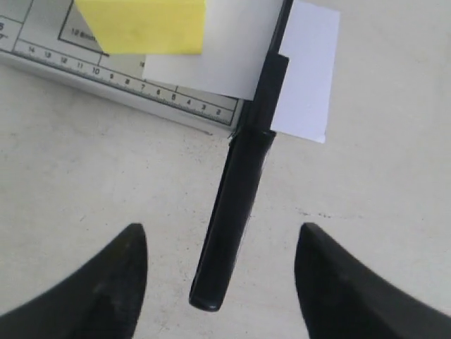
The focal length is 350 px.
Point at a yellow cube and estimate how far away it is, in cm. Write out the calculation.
Pixel: (125, 26)
Edges: (89, 27), (204, 27)
Size in the image = 204 − 89 = 115 px
Real size ≈ 6.0 cm
Distance from the camera = focal length × real size / size in the image = 350 × 6.0 / 115 = 18.3 cm
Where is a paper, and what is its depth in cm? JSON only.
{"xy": [240, 26], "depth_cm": 23.0}
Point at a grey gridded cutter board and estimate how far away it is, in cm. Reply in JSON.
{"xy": [47, 40], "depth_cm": 21.7}
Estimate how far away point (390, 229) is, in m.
0.267
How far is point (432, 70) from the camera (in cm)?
28.3
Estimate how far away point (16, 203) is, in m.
0.243
